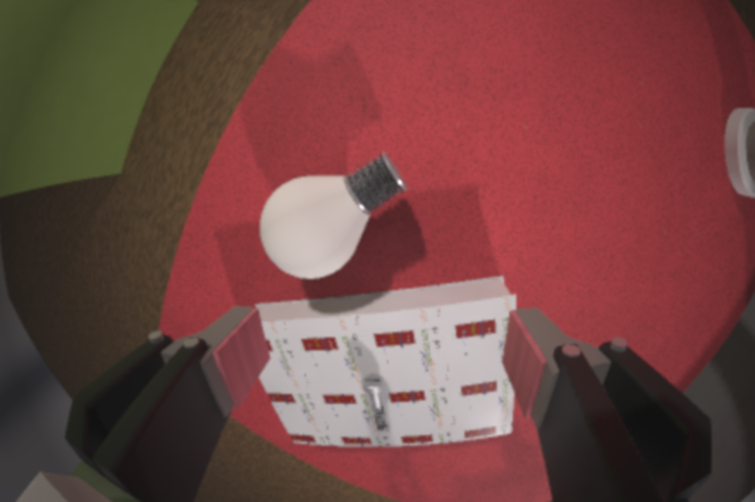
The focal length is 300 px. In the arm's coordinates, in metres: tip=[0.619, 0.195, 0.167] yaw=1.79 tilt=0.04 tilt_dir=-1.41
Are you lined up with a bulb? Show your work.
Bulb: at (325, 217)
Where the gripper would land: (403, 245)
Gap right in the picture ≈ -0.035 m
Gap up in the picture ≈ 0.028 m
Picture right, in the arm's axes = (cos(yaw), sin(yaw)) = (cos(1.79), sin(1.79)) = (-0.217, 0.976)
Picture up, in the arm's axes = (-sin(yaw), cos(yaw)) = (-0.976, -0.217)
Move = gap right × picture right + gap up × picture up = -0.035 × (-0.217, 0.976) + 0.028 × (-0.976, -0.217) = (-0.020, -0.040) m
Goal = tip + move = (0.619, 0.195) + (-0.020, -0.040) = (0.599, 0.155) m
Length of the move = √((-0.020)² + (-0.040)²) = 0.045 m
Lined up (within 0.02 m)? 0.045 ≥ 0.02, so no
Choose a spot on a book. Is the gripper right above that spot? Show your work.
Book: at (401, 346)
Where the gripper would land: (403, 245)
Gap right in the picture ≈ 0.000 m
Gap up in the picture ≈ -0.058 m
Picture right, in the arm's axes = (cos(yaw), sin(yaw)) = (cos(1.79), sin(1.79)) = (-0.217, 0.976)
Picture up, in the arm's axes = (-sin(yaw), cos(yaw)) = (-0.976, -0.217)
Move = gap right × picture right + gap up × picture up = 0.000 × (-0.217, 0.976) + (-0.058) × (-0.976, -0.217) = (0.057, 0.013) m
Goal = tip + move = (0.619, 0.195) + (0.057, 0.013) = (0.676, 0.208) m
Length of the move = √(0.057² + 0.013²) = 0.058 m
Lined up (within 0.02 m)? 0.058 ≥ 0.02, so no
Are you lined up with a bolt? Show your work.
Bolt: at (374, 387)
Where the gripper would land: (403, 245)
Gap right in the picture ≈ -0.017 m
Gap up in the picture ≈ -0.082 m
Picture right, in the arm's axes = (cos(yaw), sin(yaw)) = (cos(1.79), sin(1.79)) = (-0.217, 0.976)
Picture up, in the arm's axes = (-sin(yaw), cos(yaw)) = (-0.976, -0.217)
Move = gap right × picture right + gap up × picture up = -0.017 × (-0.217, 0.976) + (-0.082) × (-0.976, -0.217) = (0.084, 0.001) m
Goal = tip + move = (0.619, 0.195) + (0.084, 0.001) = (0.703, 0.196) m
Length of the move = √(0.084² + 0.001²) = 0.084 m
Lined up (within 0.02 m)? 0.084 ≥ 0.02, so no
